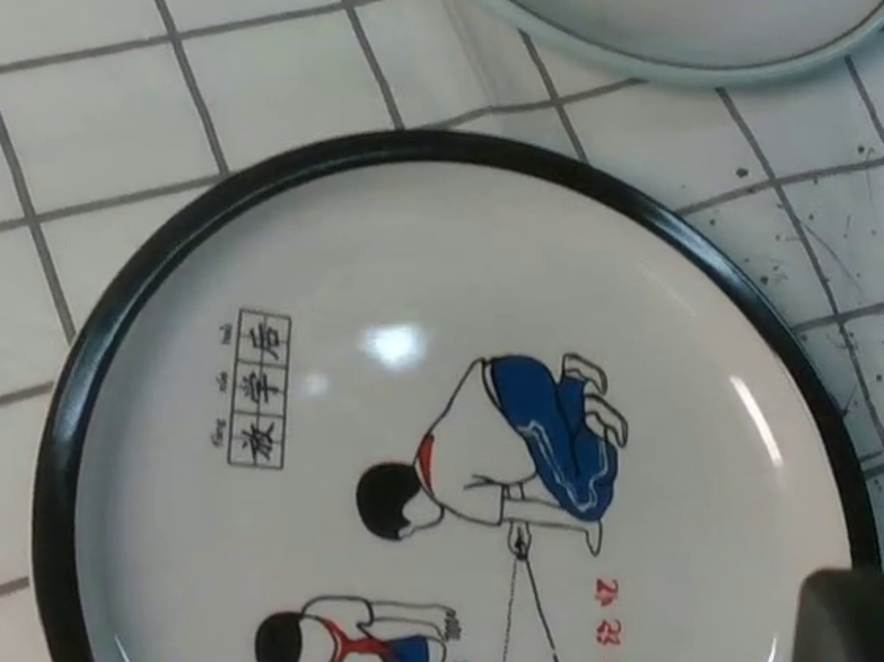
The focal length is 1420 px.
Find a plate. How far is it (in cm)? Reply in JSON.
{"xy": [447, 500], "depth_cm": 31.8}
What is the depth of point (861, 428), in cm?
36.2
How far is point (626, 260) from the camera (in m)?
0.344
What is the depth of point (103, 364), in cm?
29.6
